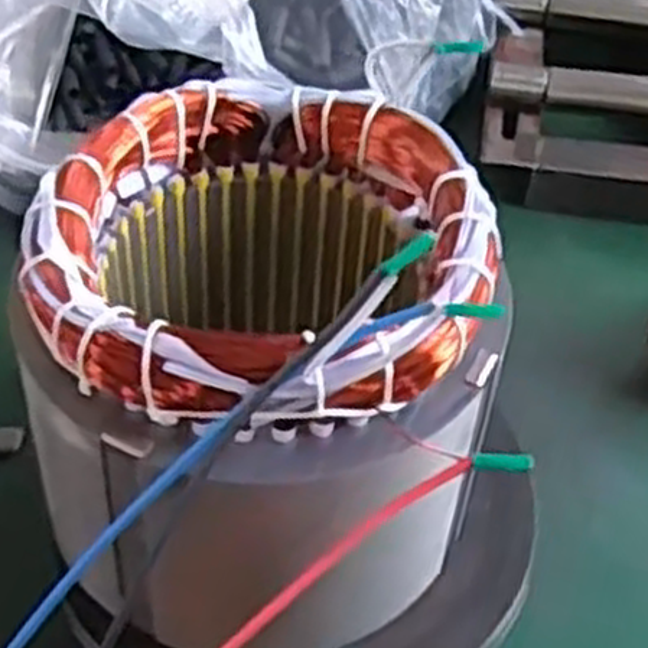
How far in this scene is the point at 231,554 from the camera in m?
0.363

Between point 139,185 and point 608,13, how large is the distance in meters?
0.400

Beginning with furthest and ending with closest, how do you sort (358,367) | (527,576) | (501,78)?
1. (501,78)
2. (527,576)
3. (358,367)

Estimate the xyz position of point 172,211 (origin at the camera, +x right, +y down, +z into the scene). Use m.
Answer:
(-0.053, -0.040, 0.391)

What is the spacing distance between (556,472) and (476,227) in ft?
0.626

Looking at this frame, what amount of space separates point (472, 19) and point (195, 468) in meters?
0.424

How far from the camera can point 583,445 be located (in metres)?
0.498

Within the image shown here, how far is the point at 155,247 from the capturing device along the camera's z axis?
1.285ft

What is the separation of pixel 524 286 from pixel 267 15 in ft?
0.686

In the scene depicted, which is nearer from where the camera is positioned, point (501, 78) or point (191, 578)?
point (191, 578)

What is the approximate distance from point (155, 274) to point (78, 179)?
6.3cm

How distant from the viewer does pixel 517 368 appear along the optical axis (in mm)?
521

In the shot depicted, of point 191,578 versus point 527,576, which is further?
point 527,576

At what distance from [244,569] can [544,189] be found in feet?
1.024

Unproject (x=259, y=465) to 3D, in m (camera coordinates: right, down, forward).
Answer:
(-0.018, 0.040, 0.317)

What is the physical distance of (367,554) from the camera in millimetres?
376

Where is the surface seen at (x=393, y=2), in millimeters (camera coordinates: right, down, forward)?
(38, -177, 608)

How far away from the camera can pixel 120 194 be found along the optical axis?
0.373 meters

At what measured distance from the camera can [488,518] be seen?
450 mm

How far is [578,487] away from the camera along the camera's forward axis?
485 mm

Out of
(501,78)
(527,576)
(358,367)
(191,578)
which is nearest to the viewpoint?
(358,367)

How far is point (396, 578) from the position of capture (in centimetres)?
38.4
